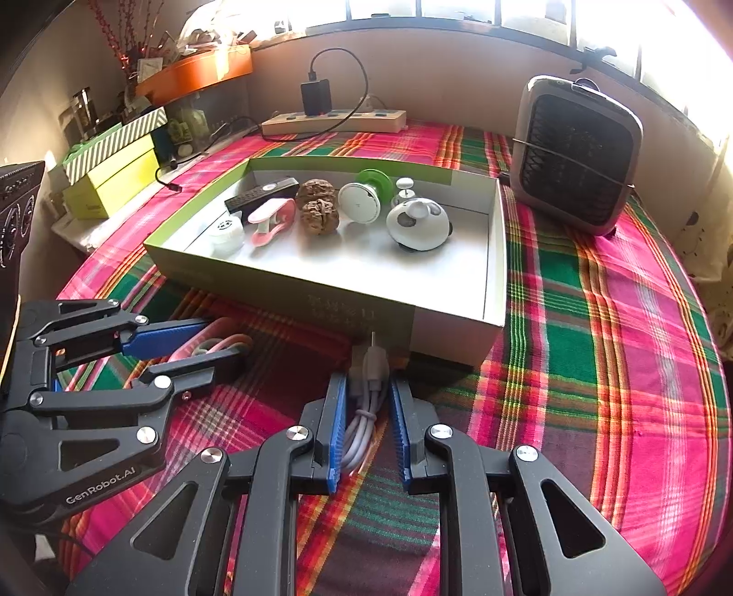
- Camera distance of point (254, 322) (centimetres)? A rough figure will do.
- 15cm.
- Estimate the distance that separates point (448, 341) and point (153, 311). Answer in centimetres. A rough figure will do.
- 20cm.
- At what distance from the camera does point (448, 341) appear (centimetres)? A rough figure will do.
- 12cm.
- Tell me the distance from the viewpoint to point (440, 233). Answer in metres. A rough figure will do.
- 0.18m.
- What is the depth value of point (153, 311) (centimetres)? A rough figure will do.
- 17cm.
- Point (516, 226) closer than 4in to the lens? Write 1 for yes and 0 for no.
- 0
